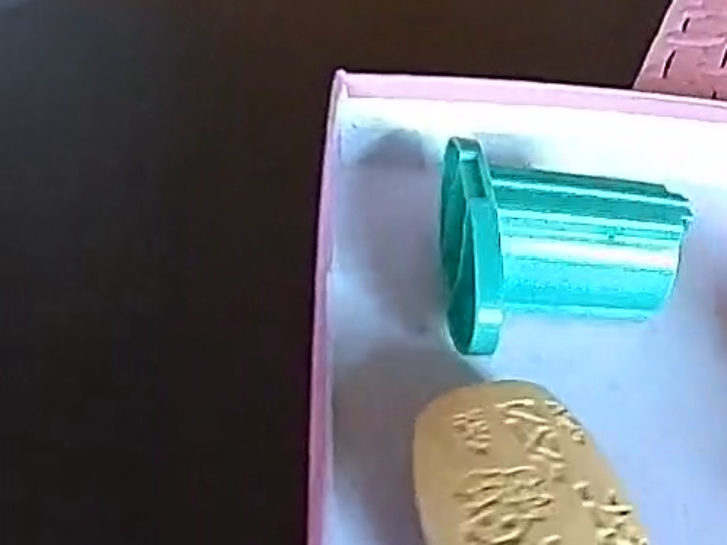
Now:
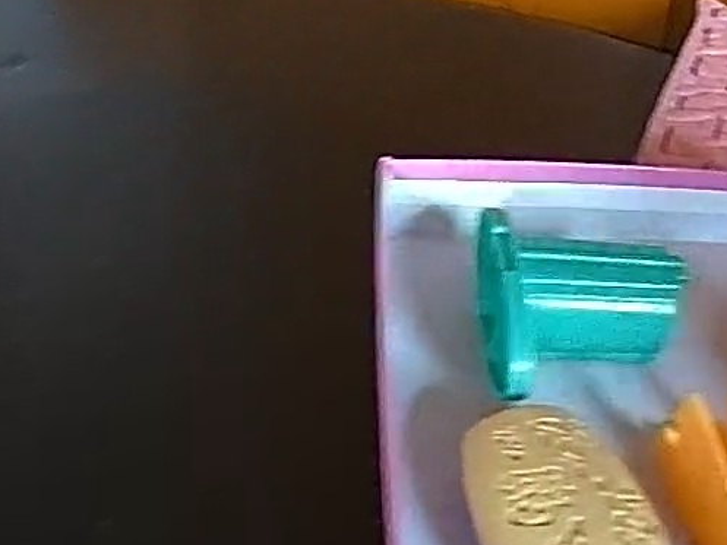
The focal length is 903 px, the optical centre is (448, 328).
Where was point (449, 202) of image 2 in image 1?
[414, 127]
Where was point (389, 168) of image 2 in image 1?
[346, 84]
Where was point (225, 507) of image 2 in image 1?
[139, 485]
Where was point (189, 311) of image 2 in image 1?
[117, 249]
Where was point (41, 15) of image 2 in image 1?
out of view
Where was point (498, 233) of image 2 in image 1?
[467, 159]
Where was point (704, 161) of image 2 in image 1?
[711, 90]
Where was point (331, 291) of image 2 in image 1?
[278, 227]
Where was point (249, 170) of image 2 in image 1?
[199, 87]
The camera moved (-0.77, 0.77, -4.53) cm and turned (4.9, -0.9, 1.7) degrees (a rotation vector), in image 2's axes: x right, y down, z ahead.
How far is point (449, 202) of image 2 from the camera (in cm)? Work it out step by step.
In image 1: (414, 127)
Lens distortion: small
With the camera's turn undone = (414, 127) rotated by (-4.9, 0.9, -1.7) degrees = (424, 208)
Disparity in x = 424 - 449 = -25 px
Pixels from centre = 424 - 448 = -24 px
Depth = (focal length * move right - pixels from centre * move ahead) / disparity = (903 * (-0.77) - (-24) * (-4.53)) / (-25) = (-695.31 - 108.72) / (-25) = -804.03 / (-25) = 32.2 cm
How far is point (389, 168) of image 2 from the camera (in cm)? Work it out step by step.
In image 1: (346, 84)
Lens distortion: too large to triangulate
Depth by eye ~ 30.3 cm
